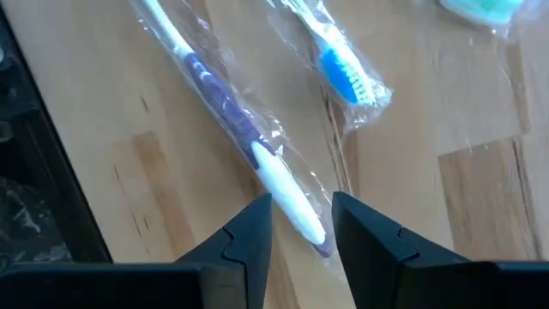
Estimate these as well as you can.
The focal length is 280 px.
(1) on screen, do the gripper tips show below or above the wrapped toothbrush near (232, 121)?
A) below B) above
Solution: A)
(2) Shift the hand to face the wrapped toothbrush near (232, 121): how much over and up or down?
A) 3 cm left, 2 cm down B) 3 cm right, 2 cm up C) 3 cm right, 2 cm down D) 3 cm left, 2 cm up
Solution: D)
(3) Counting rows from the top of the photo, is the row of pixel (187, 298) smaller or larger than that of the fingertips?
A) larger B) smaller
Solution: A)
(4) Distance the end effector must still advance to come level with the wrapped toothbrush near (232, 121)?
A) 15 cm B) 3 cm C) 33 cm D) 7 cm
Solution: B)
